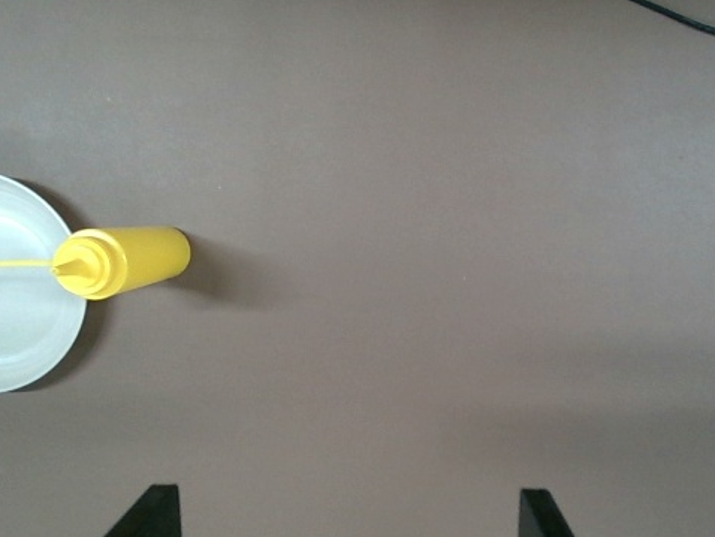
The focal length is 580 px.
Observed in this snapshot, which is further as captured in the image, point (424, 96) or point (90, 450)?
point (90, 450)

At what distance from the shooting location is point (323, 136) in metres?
0.52

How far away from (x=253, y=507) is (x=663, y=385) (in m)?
0.41

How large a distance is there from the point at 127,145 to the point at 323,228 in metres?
0.19

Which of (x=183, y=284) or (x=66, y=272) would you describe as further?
(x=183, y=284)

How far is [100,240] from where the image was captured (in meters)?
0.40

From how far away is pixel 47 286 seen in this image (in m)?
0.54

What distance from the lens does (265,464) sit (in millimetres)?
547

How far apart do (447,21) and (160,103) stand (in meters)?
0.26

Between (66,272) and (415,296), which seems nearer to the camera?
(66,272)

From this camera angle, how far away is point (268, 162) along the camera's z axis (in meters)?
0.53

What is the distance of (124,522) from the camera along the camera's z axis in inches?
5.08

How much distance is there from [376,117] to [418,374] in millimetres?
235

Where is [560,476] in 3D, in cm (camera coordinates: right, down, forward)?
(19.3, 19.8, 53.1)

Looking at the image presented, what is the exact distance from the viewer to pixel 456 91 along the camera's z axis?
51.2 centimetres

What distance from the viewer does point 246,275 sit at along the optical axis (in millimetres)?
533

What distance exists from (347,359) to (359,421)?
0.196 ft

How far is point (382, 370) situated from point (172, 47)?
342 millimetres

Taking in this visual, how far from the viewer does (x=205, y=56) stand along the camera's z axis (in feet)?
1.71

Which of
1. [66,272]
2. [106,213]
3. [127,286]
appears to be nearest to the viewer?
[66,272]

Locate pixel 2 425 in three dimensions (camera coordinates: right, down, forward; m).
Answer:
(-0.336, 0.149, 0.559)

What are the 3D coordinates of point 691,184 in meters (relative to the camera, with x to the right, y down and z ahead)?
(0.302, -0.076, 0.506)

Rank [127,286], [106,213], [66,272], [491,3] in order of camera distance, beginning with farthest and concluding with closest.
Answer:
[106,213]
[491,3]
[127,286]
[66,272]
